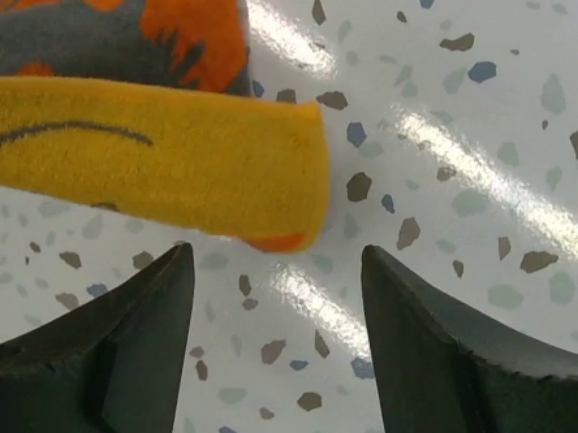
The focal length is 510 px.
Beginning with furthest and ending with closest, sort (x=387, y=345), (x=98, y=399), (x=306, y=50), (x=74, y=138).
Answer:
(x=306, y=50)
(x=74, y=138)
(x=387, y=345)
(x=98, y=399)

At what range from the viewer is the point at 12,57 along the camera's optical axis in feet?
0.684

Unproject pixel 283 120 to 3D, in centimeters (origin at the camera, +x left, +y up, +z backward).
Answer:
(0.3, 4.6, -24.1)

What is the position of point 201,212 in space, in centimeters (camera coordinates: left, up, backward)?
(3.9, 0.2, -22.7)

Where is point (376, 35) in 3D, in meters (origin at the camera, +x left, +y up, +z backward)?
(-0.054, 0.111, -0.309)

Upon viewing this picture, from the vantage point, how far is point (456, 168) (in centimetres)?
30.4

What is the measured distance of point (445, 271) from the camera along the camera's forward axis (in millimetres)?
309

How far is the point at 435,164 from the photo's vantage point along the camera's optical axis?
306 mm

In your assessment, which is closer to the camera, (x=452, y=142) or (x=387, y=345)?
(x=387, y=345)

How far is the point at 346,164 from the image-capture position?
318 millimetres

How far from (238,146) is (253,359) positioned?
6.64 inches

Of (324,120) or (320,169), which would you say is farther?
(324,120)

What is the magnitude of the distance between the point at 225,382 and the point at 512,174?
224 mm

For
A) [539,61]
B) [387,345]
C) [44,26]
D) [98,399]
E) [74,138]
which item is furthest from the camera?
[539,61]

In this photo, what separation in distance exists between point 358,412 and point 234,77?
8.88 inches

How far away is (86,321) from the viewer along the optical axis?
0.089 meters

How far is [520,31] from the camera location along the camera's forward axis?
0.955 feet

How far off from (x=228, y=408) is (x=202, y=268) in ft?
0.313

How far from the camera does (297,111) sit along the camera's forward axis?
0.253m

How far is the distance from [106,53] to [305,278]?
0.579ft

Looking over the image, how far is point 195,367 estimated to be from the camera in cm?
34.9

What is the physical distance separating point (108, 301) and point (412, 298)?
5.9 cm
